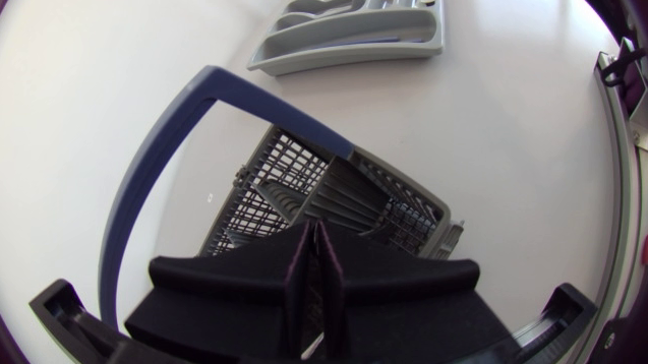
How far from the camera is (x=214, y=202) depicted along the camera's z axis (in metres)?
0.414

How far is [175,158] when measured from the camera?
58.5cm

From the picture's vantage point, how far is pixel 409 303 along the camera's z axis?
44 mm

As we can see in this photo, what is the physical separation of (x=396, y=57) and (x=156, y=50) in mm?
643

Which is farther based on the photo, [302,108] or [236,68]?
[236,68]

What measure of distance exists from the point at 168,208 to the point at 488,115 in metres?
0.741

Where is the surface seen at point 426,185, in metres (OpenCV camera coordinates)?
(0.103, 0.005, 0.215)

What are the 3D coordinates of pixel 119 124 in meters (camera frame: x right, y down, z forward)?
(-0.555, -0.144, 0.428)

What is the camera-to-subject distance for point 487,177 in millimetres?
181

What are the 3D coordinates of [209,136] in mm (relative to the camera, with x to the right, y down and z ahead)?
(-290, -111, 523)

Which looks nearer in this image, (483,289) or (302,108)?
(483,289)

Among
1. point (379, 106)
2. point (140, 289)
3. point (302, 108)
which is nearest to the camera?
point (379, 106)

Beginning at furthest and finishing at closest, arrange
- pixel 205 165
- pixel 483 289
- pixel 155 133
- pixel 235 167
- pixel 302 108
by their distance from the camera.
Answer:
pixel 205 165, pixel 235 167, pixel 302 108, pixel 483 289, pixel 155 133

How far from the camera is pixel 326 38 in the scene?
35.8cm

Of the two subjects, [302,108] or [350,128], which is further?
[302,108]

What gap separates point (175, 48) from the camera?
0.496m

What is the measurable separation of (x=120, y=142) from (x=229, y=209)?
0.555 metres

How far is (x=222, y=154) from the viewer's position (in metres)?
0.452

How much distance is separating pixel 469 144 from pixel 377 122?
11.4 cm

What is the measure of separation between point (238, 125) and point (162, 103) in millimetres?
311

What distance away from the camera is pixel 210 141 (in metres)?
0.510

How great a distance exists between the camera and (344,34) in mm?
333

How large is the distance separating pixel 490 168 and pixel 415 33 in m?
0.224
